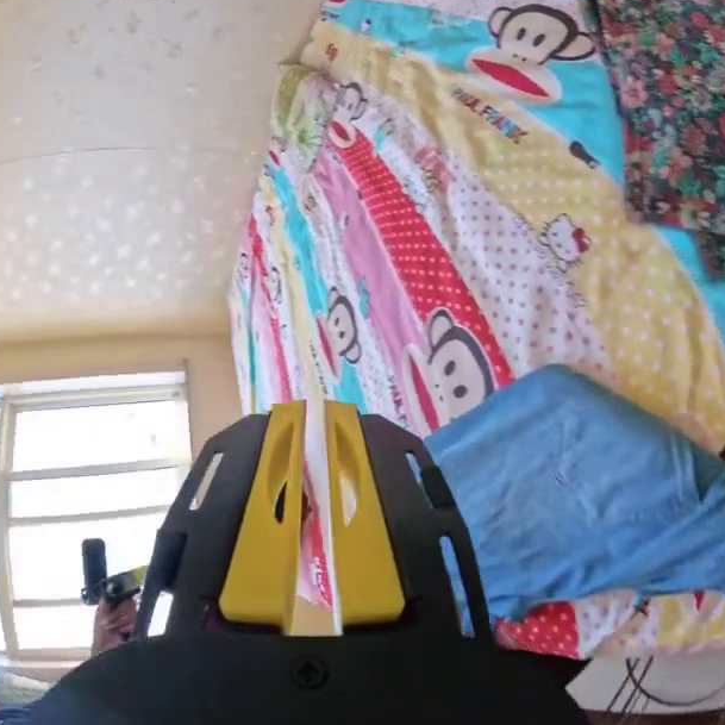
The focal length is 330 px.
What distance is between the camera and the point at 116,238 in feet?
4.248

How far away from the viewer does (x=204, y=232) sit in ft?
4.868

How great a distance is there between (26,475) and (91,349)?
937 mm

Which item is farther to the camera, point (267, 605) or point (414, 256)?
point (414, 256)

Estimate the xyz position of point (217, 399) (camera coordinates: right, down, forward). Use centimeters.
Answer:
(-90.9, 21.7, 195.9)

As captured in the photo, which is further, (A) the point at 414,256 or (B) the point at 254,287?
(B) the point at 254,287

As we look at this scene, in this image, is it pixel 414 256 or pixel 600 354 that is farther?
pixel 414 256

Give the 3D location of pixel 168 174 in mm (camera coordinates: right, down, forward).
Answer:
(-769, -828, 1152)

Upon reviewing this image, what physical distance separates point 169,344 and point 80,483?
1.082 metres

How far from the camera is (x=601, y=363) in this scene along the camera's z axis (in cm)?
28.3

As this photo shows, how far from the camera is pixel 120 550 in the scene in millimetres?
1393

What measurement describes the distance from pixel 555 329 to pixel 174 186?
4.975 ft

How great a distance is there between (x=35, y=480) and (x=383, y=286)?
230.7 centimetres

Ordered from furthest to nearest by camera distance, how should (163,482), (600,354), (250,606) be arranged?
1. (163,482)
2. (600,354)
3. (250,606)

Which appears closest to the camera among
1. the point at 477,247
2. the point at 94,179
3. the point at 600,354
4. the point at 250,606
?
the point at 250,606

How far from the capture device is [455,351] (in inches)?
17.71

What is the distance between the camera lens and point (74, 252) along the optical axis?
1.239 m

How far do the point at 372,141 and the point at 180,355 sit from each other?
6.140ft

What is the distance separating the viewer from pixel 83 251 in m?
1.262

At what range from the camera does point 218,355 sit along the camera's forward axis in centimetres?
209.8

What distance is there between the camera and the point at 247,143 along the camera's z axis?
1162 mm

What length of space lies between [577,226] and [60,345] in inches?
100.03

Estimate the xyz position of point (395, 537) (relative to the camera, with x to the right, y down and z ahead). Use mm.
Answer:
(9, 39, 69)
